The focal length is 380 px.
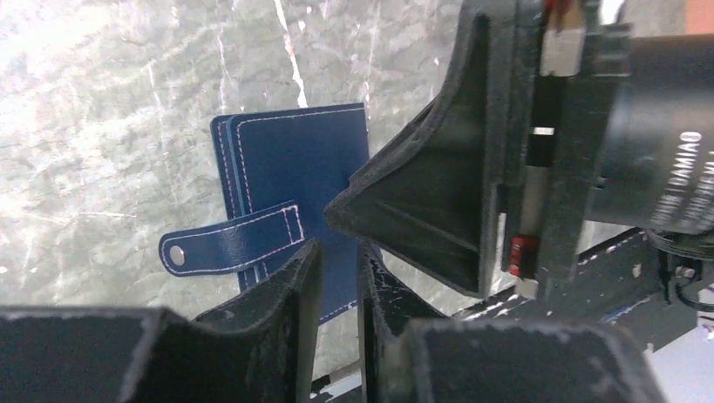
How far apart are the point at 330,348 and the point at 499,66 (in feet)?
0.62

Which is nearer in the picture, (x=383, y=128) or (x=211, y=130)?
(x=211, y=130)

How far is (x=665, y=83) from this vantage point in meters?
0.09

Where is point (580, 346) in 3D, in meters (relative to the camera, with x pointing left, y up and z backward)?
(-0.019, -0.013, -0.032)

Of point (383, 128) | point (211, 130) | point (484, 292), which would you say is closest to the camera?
point (484, 292)

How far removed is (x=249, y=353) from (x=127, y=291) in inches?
6.45

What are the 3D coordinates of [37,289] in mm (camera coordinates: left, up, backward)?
(143, -39, -165)

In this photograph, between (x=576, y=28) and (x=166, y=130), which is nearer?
(x=576, y=28)

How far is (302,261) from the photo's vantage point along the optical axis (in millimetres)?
115

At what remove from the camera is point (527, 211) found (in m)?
0.12

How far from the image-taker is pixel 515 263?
0.13 metres

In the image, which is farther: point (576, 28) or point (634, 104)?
point (634, 104)

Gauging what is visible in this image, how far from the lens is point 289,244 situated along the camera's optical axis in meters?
0.17

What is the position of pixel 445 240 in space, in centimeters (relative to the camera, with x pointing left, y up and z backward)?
(-3.3, -1.5, -14.1)

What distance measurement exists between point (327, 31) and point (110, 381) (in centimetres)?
19.5

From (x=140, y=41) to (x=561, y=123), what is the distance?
172mm

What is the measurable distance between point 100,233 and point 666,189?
0.698 ft

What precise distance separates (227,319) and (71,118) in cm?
14.6

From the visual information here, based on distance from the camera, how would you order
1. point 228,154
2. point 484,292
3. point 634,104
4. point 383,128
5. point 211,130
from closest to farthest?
point 634,104
point 484,292
point 228,154
point 211,130
point 383,128

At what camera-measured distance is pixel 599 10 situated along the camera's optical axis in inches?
3.16

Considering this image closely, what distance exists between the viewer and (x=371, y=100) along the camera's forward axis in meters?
0.21

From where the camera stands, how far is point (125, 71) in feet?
0.54

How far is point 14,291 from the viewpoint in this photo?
16.2 cm
